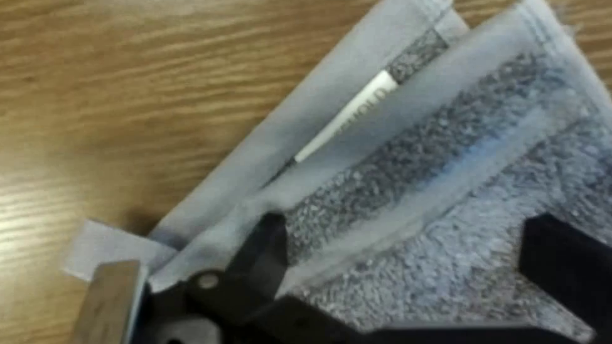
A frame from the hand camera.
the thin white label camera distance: 15.2 centimetres
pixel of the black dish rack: not in the image
